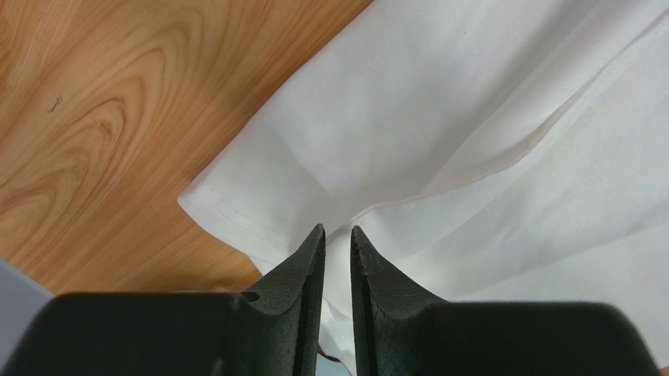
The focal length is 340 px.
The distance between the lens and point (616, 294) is 8.0in.
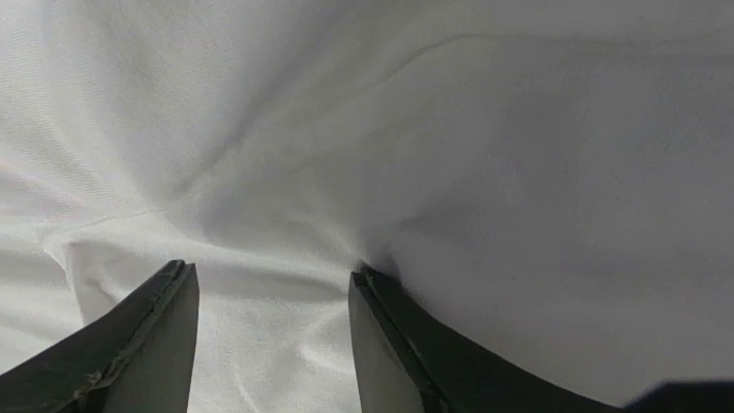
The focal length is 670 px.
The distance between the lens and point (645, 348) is 5.3in.
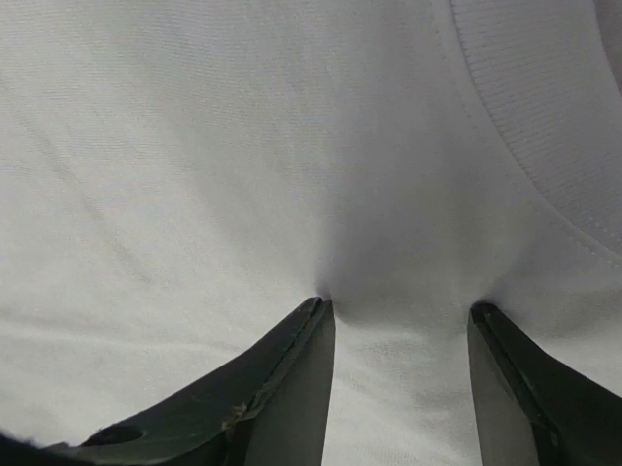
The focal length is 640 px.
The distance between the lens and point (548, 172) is 4.3in.
